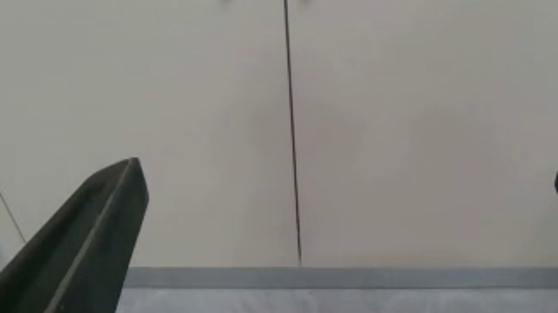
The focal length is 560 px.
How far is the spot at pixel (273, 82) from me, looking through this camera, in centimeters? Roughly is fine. Around 63 centimeters.
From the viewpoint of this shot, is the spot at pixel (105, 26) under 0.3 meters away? No
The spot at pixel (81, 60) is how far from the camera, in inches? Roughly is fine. The camera is 25 inches from the spot at pixel (81, 60).
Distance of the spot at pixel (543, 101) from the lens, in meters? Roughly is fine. I'd say 0.62 meters.
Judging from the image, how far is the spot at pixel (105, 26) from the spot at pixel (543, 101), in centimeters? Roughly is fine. Estimated: 49 centimeters.
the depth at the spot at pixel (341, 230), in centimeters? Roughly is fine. Depth: 76 centimeters.
